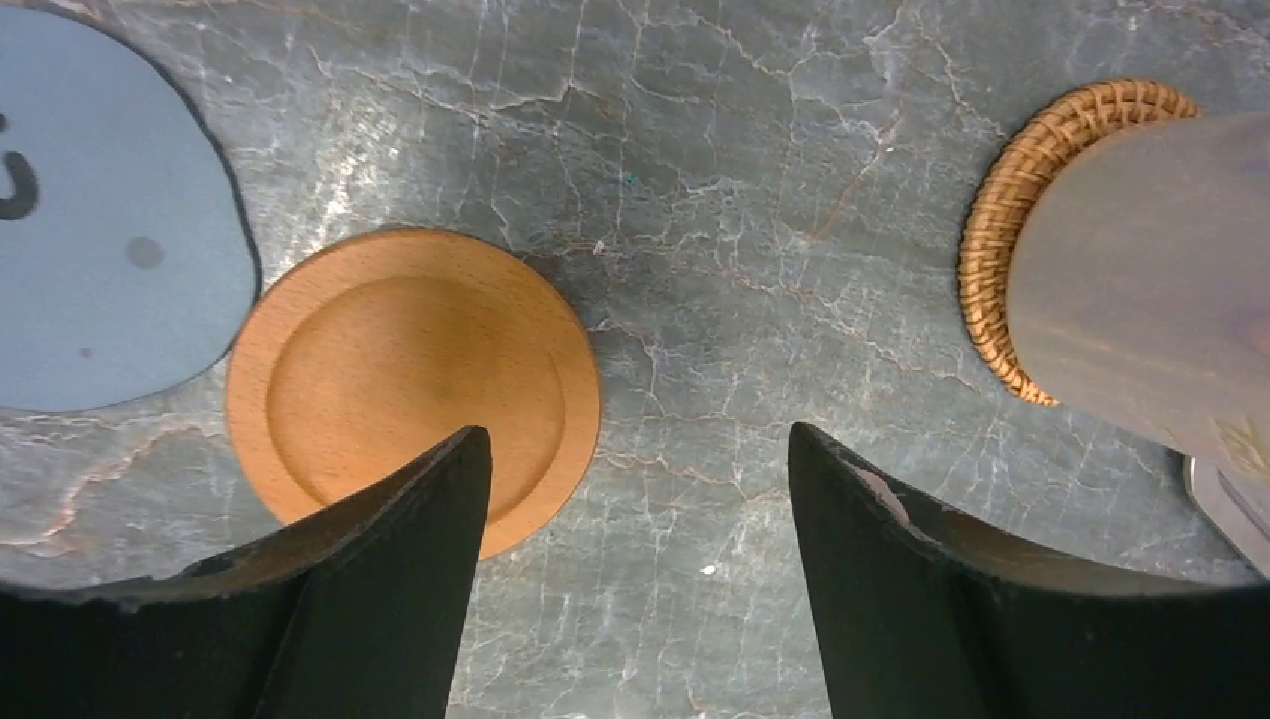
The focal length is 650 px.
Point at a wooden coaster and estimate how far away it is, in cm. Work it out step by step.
Location: (412, 337)
Edges: (233, 353), (598, 419)
Apparent size = √((598 − 233)² + (419 − 353)²) = 371 px
Real size ≈ 8.8 cm
Depth = focal length × real size ÷ apparent size = 650 × 8.8 ÷ 371 = 15.4 cm
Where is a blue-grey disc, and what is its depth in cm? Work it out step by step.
Location: (129, 280)
Edges: (128, 48), (128, 399)
Apparent size = 399 − 48 = 351 px
Real size ≈ 7.6 cm
Depth = focal length × real size ÷ apparent size = 650 × 7.6 ÷ 351 = 14.1 cm
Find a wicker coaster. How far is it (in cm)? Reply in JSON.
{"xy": [1109, 105], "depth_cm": 18.4}
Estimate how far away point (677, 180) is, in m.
0.167
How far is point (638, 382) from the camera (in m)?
0.180
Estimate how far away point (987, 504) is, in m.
0.224
